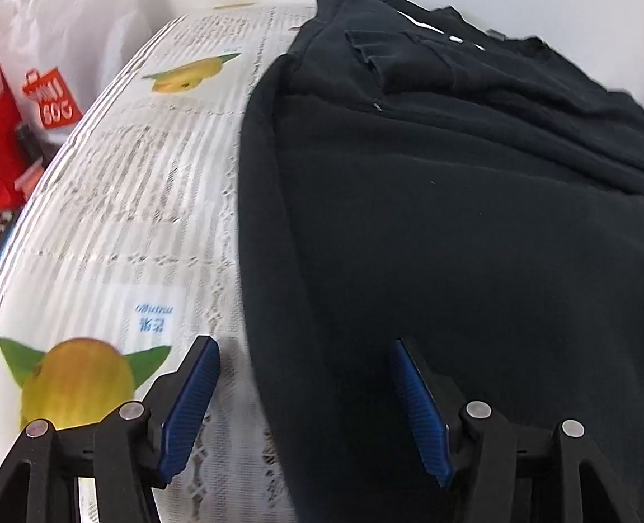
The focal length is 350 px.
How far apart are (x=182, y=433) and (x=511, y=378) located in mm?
118

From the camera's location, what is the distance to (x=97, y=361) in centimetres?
11.2

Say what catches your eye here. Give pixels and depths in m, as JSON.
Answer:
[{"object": "black sweatshirt", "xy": [479, 225], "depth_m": 0.155}, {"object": "white fruit-print cloth", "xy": [132, 213], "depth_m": 0.157}, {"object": "white shopping bag", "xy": [71, 34], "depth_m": 0.267}]

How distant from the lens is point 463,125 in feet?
0.665

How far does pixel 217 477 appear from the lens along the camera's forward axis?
96mm

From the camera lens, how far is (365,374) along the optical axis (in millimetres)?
116

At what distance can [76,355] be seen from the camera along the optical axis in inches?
4.40

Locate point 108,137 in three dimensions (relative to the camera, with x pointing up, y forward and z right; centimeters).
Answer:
(8.4, 19.1, -14.4)

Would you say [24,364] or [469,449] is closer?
[469,449]

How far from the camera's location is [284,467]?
0.095 meters

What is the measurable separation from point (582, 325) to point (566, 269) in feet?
0.100

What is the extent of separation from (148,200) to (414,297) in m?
0.139

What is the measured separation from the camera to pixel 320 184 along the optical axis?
0.534ft

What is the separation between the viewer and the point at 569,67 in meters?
0.369

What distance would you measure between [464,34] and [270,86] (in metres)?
0.311

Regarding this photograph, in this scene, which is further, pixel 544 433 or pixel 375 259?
pixel 375 259

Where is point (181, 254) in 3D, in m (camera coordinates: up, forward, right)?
(0.003, 0.146, -0.063)

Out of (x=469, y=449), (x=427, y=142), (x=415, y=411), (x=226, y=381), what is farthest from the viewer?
(x=427, y=142)
